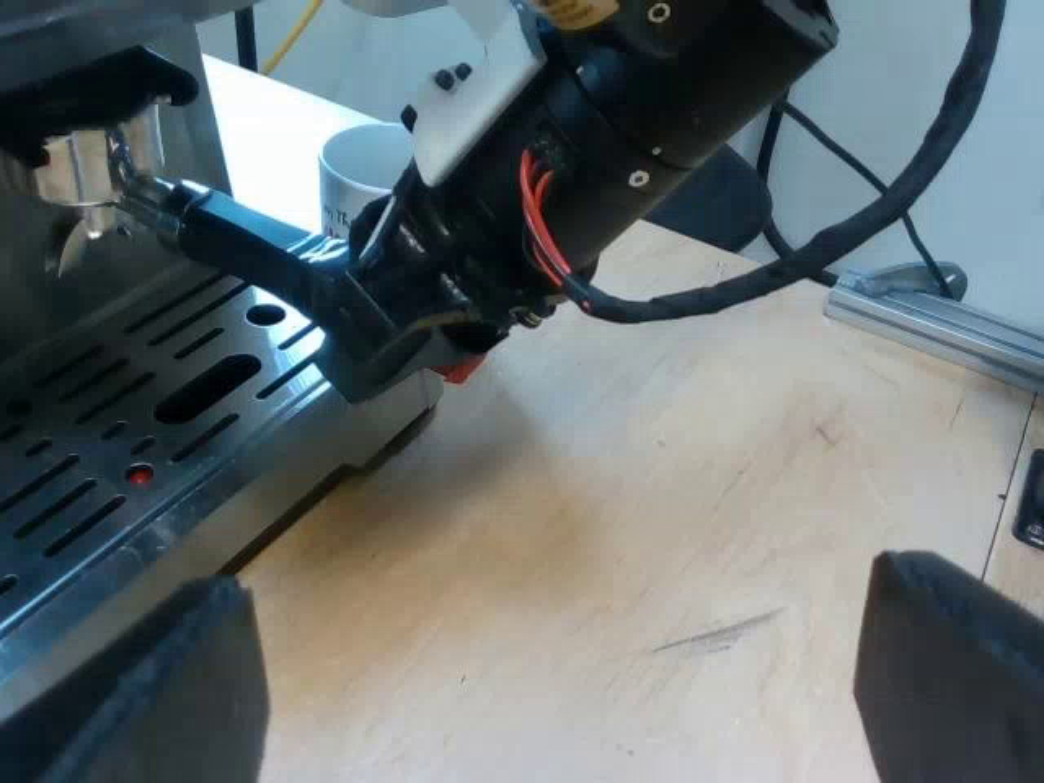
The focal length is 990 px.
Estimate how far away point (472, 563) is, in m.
0.451
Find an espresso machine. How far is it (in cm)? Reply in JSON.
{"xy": [98, 82], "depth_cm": 34.6}
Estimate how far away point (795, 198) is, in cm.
148.2
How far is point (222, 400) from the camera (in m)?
0.431
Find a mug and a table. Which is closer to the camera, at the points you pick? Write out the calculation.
Mug: pixel (359, 163), depth ≈ 56.5 cm
Table: pixel (685, 490), depth ≈ 50.3 cm
Comparison: 50.3 < 56.5
Answer: table
